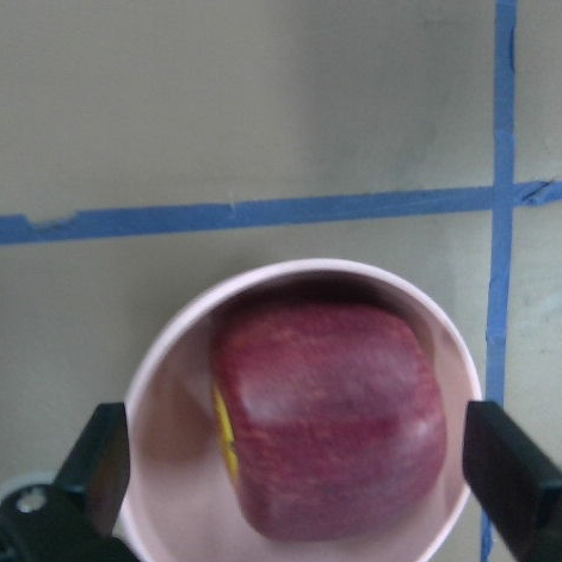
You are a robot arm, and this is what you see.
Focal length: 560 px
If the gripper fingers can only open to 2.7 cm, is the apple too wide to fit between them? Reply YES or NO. YES
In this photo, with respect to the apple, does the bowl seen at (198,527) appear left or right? Left
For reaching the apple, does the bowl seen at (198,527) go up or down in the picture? Up
